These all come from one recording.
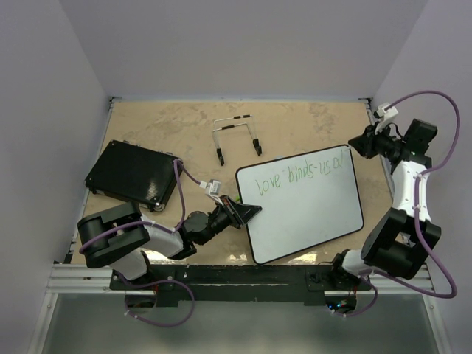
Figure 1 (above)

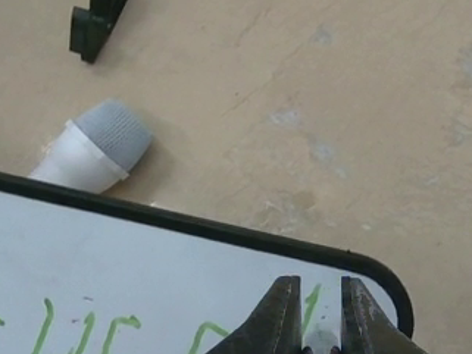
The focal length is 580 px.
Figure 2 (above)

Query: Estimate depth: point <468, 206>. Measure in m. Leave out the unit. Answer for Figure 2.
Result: 0.351
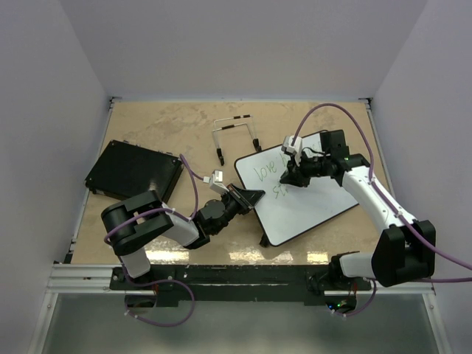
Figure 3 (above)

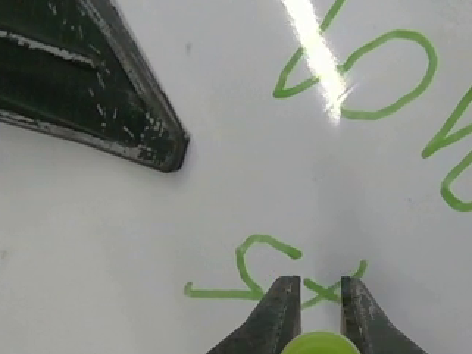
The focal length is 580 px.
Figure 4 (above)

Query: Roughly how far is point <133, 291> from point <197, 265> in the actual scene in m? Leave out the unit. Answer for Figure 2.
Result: 0.026
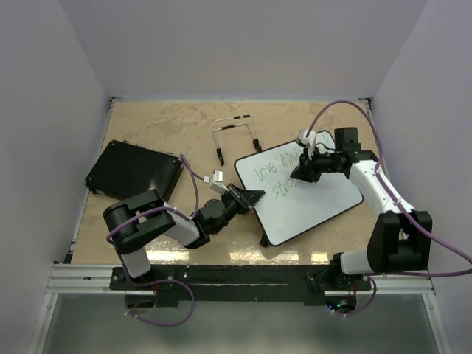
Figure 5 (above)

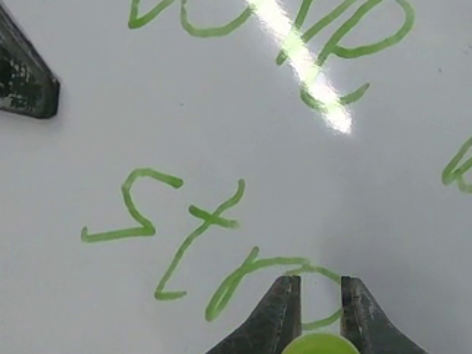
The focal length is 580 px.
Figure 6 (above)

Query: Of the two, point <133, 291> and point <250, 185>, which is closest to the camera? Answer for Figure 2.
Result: point <133, 291>
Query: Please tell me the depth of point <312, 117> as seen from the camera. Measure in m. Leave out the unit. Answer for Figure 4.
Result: 0.174
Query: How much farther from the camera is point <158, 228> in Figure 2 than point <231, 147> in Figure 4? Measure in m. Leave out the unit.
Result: 0.030
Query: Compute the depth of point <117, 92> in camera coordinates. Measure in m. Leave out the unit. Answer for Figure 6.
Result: 0.192
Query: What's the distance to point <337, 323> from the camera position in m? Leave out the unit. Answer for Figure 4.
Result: 0.180
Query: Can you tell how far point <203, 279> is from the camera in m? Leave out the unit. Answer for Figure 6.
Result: 0.191
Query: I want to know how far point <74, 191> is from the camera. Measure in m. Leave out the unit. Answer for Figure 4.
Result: 0.204
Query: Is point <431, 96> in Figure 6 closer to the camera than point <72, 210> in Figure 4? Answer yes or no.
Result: Yes.
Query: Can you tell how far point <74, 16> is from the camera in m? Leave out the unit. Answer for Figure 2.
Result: 0.423
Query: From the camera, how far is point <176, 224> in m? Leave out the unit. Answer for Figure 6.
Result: 0.191
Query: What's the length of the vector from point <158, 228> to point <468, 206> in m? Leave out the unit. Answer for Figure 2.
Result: 0.222
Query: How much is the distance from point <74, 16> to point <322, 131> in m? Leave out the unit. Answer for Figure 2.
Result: 0.187
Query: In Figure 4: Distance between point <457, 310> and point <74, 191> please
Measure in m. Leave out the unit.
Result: 0.131
